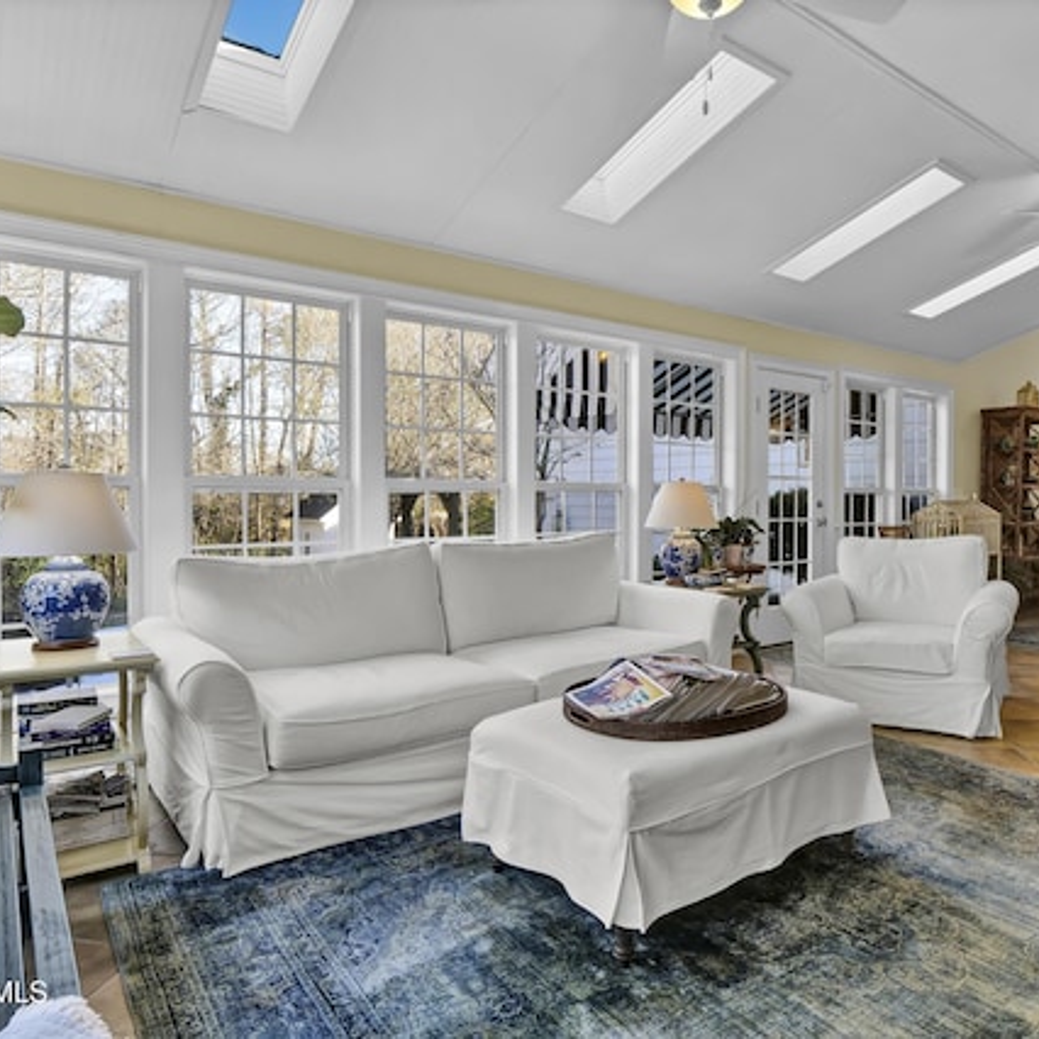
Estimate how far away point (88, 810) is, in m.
2.436
